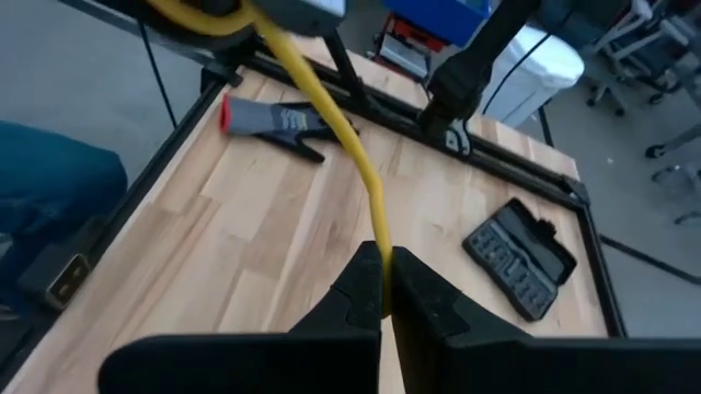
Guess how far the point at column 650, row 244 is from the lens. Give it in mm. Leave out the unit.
2224
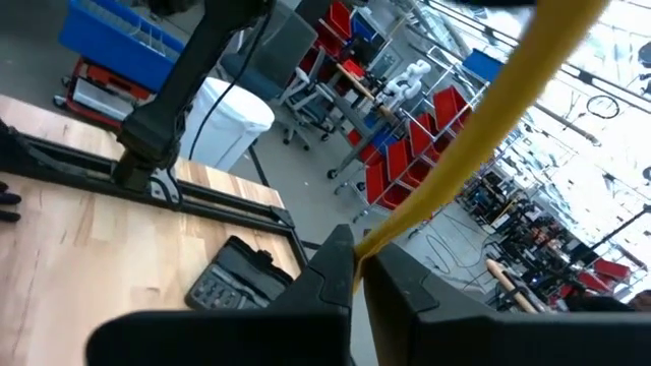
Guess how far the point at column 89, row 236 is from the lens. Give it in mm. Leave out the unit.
457
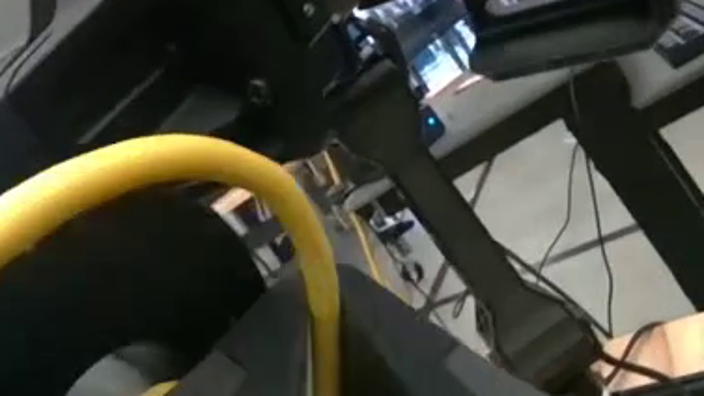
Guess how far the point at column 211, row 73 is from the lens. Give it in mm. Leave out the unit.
110
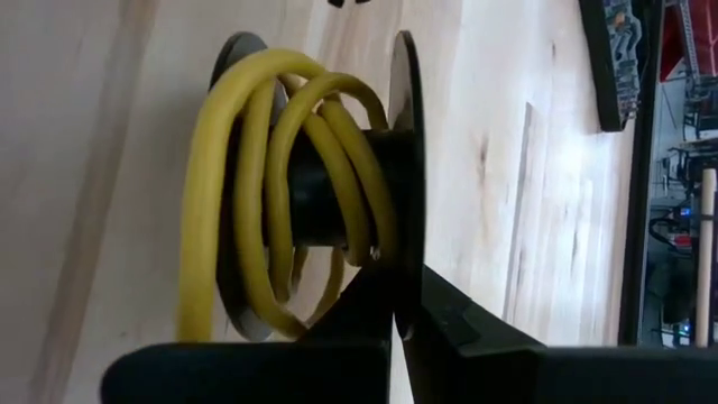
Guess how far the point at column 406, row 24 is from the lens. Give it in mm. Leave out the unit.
159
